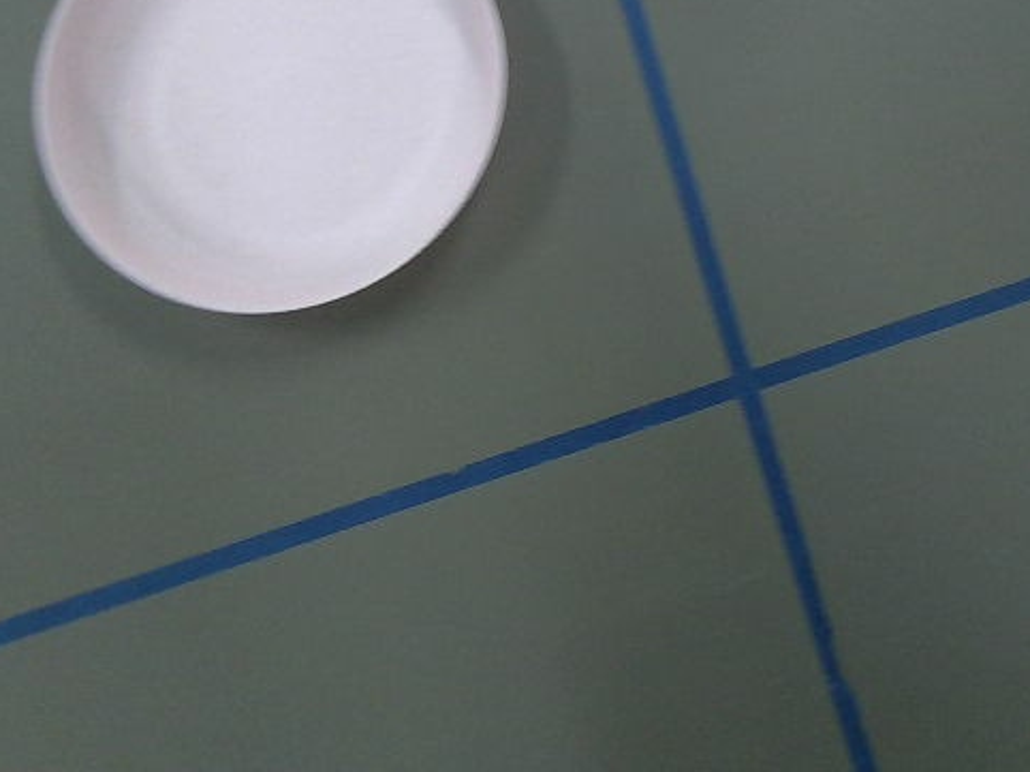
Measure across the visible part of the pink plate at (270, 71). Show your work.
Real span ≈ 20.4 cm
Opposite edges: (35, 88), (505, 88)
Apparent span = 505 − 35 = 470 px
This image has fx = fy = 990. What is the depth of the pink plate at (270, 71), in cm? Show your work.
Distance from the camera = focal length × real span ÷ apparent span = 990 × 20.4 ÷ 470 = 43.0 cm
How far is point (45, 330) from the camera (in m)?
0.45
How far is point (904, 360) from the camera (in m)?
0.46
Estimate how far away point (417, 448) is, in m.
0.45
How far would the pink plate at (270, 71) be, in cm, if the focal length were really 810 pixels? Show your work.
Distance from the camera = focal length × real span ÷ apparent span = 810 × 20.4 ÷ 470 = 35.2 cm
